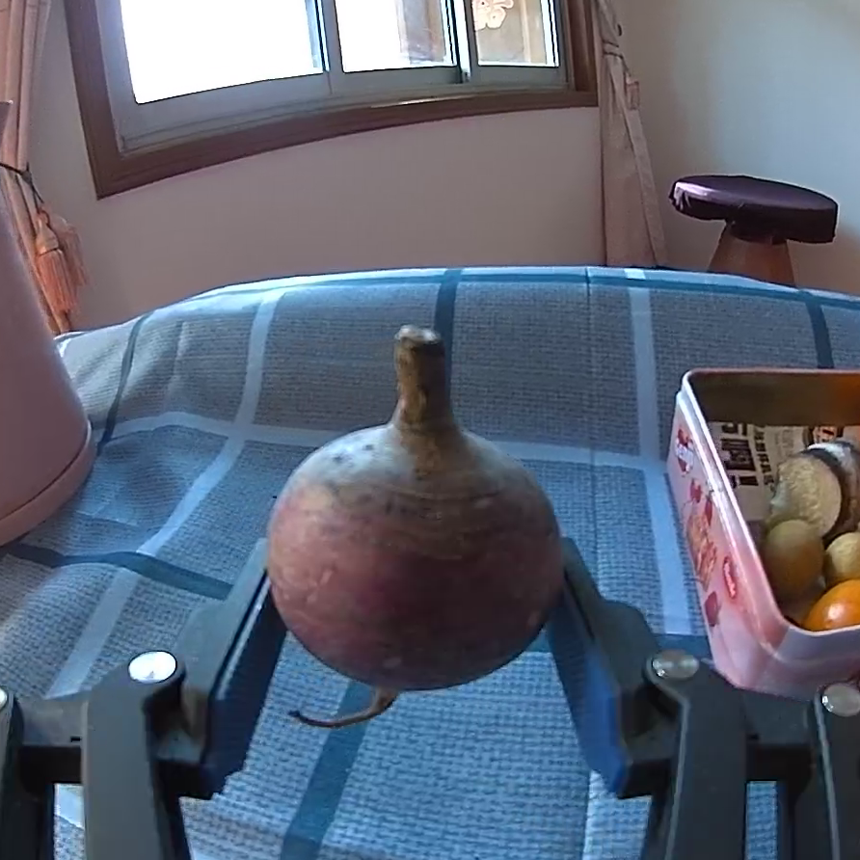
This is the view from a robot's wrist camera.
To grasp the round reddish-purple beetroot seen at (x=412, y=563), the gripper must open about 4.7cm.
